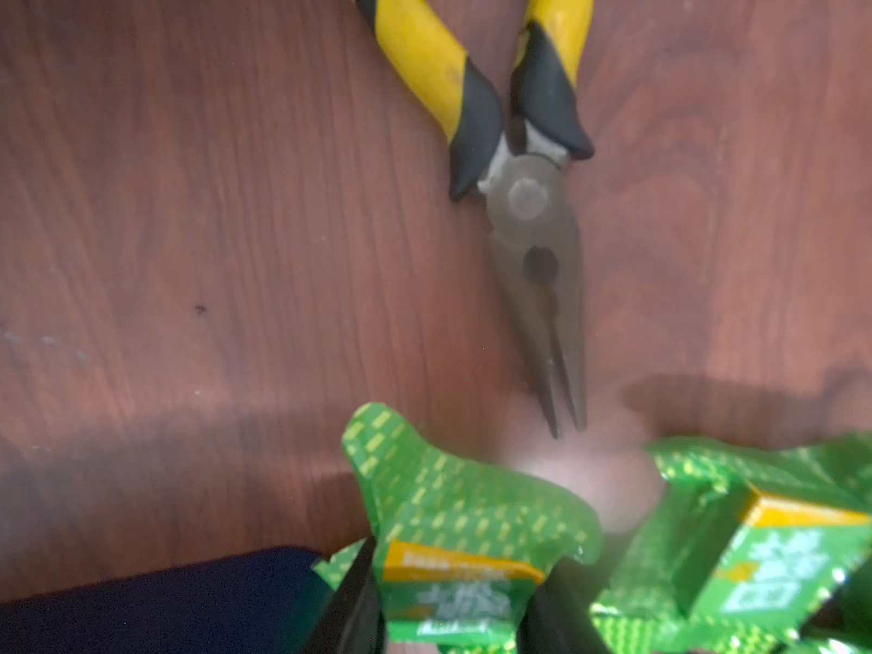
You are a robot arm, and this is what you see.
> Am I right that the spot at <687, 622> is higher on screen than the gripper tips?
Nope.
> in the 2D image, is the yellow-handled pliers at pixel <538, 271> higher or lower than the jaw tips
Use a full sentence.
The yellow-handled pliers at pixel <538, 271> is higher in the 2D image.
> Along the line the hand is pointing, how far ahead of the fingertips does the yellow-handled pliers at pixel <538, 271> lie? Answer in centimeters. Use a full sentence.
Counting only the direction the gripper points, the yellow-handled pliers at pixel <538, 271> is ahead of the jaw tips by 2.8 cm.
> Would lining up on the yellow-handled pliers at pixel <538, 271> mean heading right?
Yep.
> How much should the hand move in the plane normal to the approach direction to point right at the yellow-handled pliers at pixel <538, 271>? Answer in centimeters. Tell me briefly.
Shift 2.1 cm right and 5.9 cm up.
